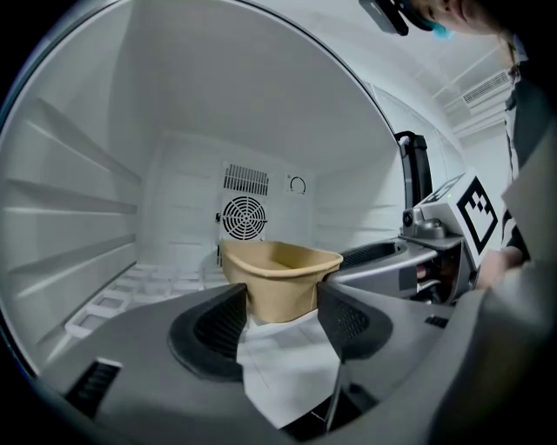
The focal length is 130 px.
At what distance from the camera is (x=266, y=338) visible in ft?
0.768

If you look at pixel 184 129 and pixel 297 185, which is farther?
pixel 297 185

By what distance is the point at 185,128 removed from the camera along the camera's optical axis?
158mm

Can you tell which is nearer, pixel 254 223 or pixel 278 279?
pixel 278 279

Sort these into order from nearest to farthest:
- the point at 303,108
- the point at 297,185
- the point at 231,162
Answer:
the point at 303,108 → the point at 231,162 → the point at 297,185

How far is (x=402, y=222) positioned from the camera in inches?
6.64

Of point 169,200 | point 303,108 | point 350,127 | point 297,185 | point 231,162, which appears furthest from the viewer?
point 297,185

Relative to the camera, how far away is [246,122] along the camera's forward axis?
0.161 meters

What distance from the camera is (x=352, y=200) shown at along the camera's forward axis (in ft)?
0.807

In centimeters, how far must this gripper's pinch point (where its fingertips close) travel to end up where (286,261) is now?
6.5

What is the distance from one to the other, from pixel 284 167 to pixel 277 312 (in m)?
0.281

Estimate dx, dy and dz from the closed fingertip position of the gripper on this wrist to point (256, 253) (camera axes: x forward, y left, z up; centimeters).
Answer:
(6.8, 4.3, 0.9)

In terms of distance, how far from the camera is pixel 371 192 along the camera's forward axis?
21.4cm

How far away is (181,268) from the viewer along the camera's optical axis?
185 mm

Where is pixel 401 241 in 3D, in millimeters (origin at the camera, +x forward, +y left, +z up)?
(126, -146, -24)

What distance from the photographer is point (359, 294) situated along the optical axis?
0.203 ft

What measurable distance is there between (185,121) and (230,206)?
0.157 metres

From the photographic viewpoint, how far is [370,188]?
215 millimetres

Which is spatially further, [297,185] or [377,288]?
[297,185]

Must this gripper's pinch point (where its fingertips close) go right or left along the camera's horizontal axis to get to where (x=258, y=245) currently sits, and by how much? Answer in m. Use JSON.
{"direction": "left", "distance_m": 0.040}

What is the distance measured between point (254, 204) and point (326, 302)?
0.683 ft

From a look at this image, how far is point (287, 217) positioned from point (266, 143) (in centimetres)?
16.2

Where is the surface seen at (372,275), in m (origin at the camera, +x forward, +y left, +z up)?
(0.086, -0.070, -0.042)

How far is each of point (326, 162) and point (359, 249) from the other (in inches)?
7.67

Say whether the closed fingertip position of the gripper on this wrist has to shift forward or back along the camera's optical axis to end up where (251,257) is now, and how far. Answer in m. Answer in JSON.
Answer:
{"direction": "forward", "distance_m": 0.064}

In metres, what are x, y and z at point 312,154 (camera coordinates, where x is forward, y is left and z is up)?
(0.238, -0.060, 0.133)

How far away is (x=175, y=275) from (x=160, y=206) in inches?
4.56
